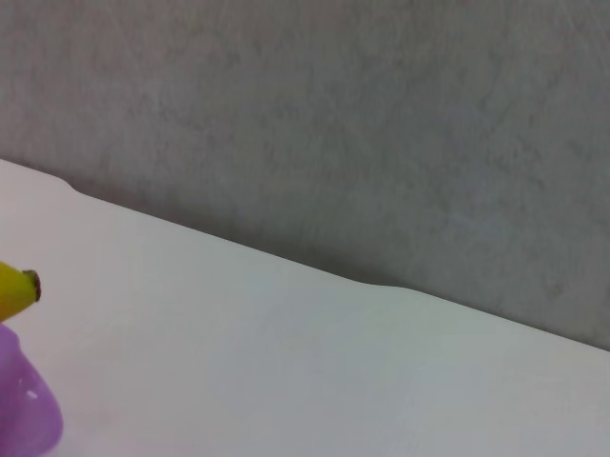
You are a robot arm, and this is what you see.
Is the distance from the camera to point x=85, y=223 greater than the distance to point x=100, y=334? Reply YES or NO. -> YES.
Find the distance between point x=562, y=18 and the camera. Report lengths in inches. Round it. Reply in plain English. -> Point x=562, y=18 sits about 18 in away.
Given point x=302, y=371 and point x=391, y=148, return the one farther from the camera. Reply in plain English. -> It's point x=391, y=148.
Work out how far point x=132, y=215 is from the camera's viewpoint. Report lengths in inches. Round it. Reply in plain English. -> It's 24 in away.
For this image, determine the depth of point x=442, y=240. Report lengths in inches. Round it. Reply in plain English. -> Roughly 21 in.
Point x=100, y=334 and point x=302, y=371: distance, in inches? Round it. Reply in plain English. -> roughly 5 in
